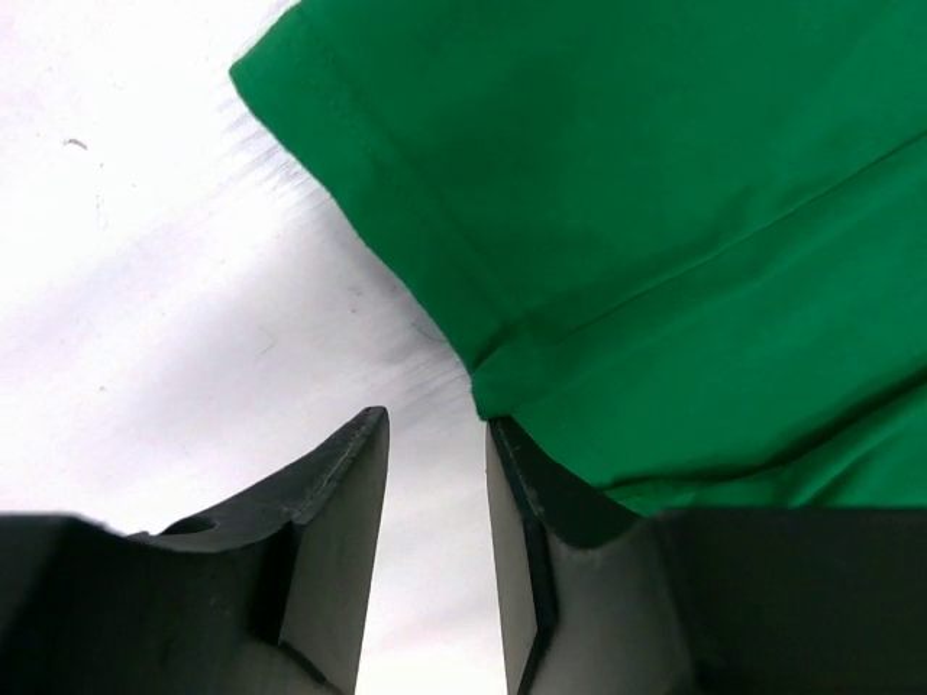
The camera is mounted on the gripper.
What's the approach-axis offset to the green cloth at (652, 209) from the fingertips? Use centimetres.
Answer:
3.4 centimetres
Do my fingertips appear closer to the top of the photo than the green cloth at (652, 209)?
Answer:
no
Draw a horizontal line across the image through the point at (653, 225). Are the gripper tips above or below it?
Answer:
below
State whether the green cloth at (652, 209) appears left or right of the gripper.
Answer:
right
